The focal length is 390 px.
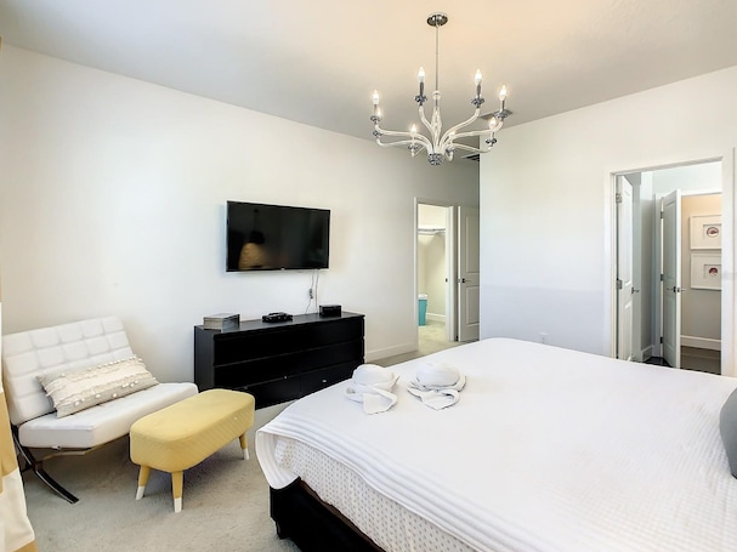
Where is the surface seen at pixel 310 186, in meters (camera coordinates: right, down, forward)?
(-0.62, -0.95, 4.09)

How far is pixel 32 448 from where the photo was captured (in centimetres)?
218

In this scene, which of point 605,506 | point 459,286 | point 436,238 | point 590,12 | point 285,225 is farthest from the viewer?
point 436,238

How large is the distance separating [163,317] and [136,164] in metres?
1.23

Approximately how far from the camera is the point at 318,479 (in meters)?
1.45

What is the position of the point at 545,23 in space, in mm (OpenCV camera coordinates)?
(1038, -1479, 2267)

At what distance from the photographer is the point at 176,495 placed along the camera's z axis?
1932 mm

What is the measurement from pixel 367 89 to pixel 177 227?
194cm

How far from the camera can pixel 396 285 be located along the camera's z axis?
4.88 m

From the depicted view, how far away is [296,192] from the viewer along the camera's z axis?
399 centimetres

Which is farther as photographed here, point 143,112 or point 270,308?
point 270,308

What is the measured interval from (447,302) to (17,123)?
5.00 metres

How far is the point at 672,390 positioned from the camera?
1.82 meters

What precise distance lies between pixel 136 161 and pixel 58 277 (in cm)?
102

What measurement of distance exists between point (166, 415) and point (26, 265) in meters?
1.54

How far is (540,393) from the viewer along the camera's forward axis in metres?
1.76

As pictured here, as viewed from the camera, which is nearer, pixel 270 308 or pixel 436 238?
pixel 270 308

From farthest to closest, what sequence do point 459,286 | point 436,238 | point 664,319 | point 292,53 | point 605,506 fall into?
point 436,238, point 459,286, point 664,319, point 292,53, point 605,506

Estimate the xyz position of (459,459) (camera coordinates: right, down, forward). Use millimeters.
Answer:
(282, 567, 1199)

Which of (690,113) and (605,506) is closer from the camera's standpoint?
(605,506)

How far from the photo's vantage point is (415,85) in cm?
305

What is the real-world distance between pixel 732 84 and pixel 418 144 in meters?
2.48

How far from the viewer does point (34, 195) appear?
2.61 metres
